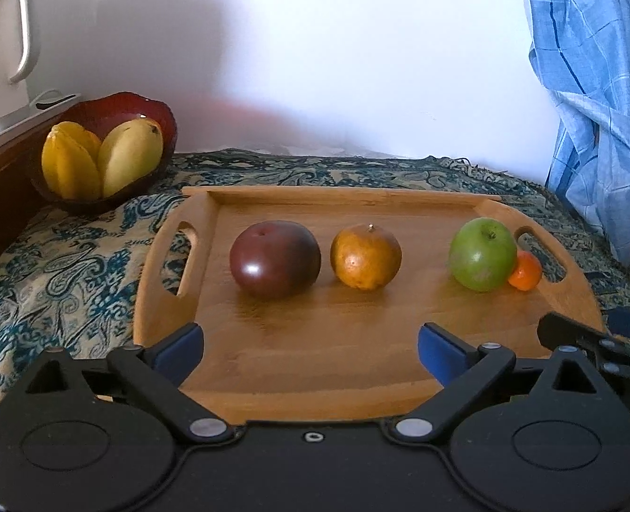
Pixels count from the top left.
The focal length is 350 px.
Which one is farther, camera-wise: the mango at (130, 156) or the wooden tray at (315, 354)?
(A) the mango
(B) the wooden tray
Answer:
A
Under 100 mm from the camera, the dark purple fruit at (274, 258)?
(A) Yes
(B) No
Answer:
B
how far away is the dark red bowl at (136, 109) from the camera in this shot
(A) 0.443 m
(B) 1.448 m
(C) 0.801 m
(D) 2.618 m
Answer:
A
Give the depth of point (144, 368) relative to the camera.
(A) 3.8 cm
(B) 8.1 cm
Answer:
B
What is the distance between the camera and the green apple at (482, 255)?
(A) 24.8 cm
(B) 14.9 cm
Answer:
A
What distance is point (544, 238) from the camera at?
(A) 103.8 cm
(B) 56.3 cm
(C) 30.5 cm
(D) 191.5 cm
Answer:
C
